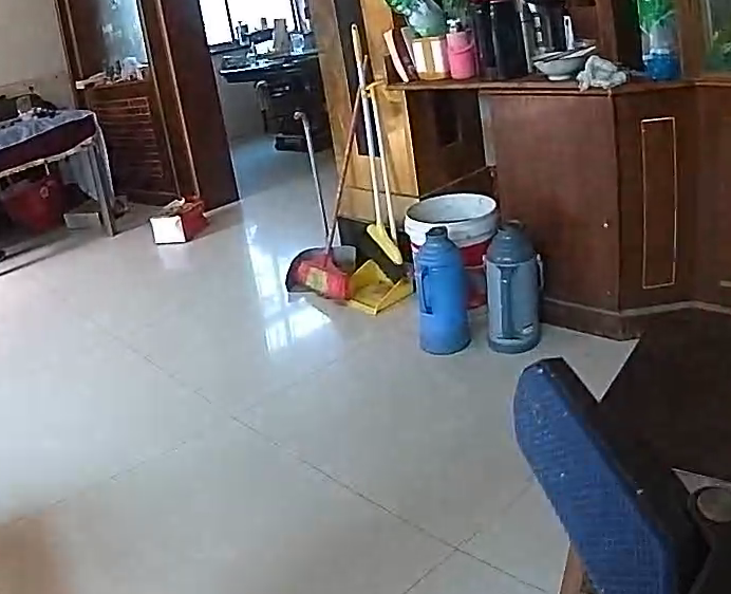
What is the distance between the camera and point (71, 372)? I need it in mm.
2021 mm, roughly.
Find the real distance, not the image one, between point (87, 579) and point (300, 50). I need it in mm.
About 4341 mm.
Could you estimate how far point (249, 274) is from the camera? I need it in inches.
Estimated at 106.0 in.
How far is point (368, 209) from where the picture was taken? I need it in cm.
Maybe 237.3 cm.
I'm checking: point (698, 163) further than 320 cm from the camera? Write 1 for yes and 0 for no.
0
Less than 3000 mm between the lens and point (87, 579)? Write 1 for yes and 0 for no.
1
